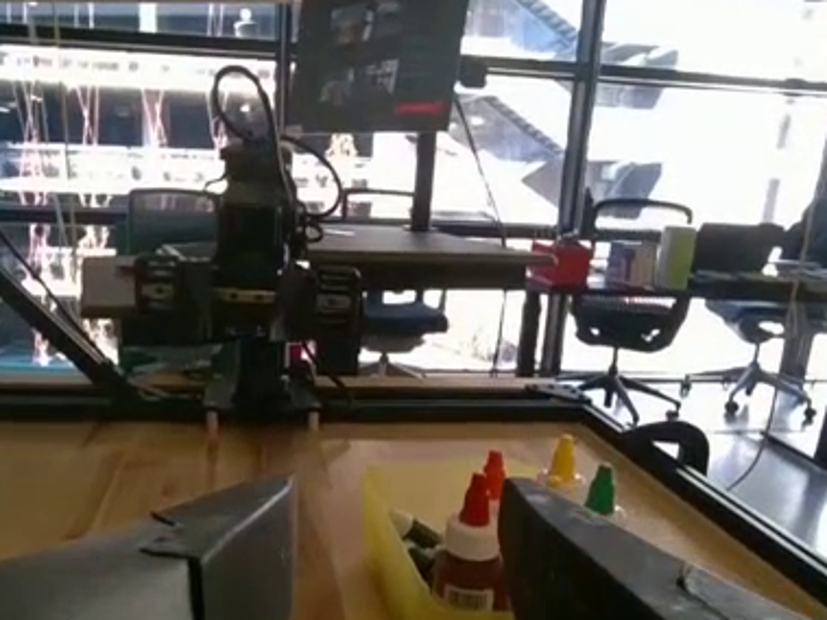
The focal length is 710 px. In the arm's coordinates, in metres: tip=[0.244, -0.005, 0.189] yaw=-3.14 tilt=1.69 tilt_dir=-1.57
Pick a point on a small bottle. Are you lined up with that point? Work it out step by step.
Small bottle: at (470, 557)
Spot straight below the gripper: below the image
Error right in the image ≈ 0.053 m
Error up in the image ≈ 0.205 m
Image right, in the arm's axes = (cos(yaw), sin(yaw)) = (cos(-3.14), sin(-3.14)) = (-1.000, -0.002)
Image up, in the arm's axes = (-sin(yaw), cos(yaw)) = (0.002, -1.000)
Move = error right * image right + error up * image up = 0.053 * (-1.000, -0.002) + 0.205 * (0.002, -1.000) = (-0.053, -0.205) m
New position = tip + move = (0.244, -0.005) + (-0.053, -0.205) = (0.191, -0.210) m
Distance to move = sqrt((-0.053)^2 + (-0.205)^2) = 0.212 m
Lined up (within 0.02 m)? 0.212 >= 0.02, so no
